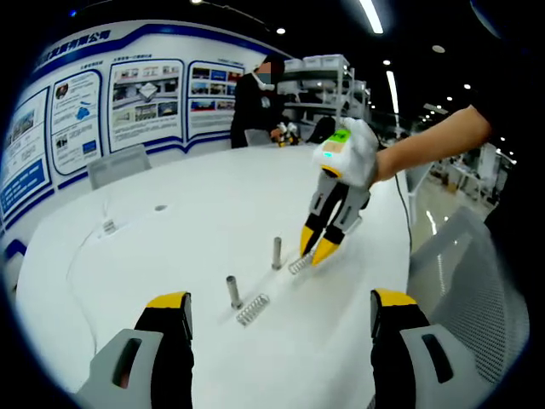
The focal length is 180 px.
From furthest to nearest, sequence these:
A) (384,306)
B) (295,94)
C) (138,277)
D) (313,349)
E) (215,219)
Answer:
1. (295,94)
2. (215,219)
3. (138,277)
4. (313,349)
5. (384,306)

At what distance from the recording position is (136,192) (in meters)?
0.55

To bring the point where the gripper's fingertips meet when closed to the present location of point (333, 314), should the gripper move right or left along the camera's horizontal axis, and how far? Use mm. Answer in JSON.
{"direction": "right", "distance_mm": 73}

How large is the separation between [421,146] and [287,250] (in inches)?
11.71

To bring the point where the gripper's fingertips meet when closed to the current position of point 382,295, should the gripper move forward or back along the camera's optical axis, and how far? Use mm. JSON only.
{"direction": "back", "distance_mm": 29}

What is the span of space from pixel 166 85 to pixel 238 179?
1.95 meters

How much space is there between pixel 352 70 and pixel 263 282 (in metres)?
2.98

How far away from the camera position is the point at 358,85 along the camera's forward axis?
8.181 ft

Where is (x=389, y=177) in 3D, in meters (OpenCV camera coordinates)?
(0.173, -0.049, 0.239)

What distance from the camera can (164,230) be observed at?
1.171ft

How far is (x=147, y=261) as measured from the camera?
0.27 m

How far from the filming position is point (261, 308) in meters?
0.22

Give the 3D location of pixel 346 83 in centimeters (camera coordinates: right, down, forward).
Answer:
(109.1, -200.1, 222.7)

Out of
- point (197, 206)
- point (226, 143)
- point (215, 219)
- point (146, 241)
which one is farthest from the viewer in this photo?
point (226, 143)

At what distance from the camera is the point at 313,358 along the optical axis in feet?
0.51

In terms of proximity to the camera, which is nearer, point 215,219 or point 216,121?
point 215,219

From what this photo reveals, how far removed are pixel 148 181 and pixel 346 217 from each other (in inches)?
32.05

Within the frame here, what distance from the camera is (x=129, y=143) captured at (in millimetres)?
1406

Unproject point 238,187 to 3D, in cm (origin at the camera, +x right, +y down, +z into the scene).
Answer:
(-13.3, -7.5, 60.1)

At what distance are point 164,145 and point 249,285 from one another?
2.23 meters

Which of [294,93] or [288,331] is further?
[294,93]

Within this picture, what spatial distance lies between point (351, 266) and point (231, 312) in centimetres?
21.5

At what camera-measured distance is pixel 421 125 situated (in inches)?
135.73

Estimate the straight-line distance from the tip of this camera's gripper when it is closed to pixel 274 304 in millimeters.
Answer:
133

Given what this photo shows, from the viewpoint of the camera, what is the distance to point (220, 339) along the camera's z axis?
0.560 feet

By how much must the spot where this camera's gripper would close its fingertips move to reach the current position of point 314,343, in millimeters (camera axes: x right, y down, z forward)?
(41, 106, 57)

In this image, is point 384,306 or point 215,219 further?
point 215,219
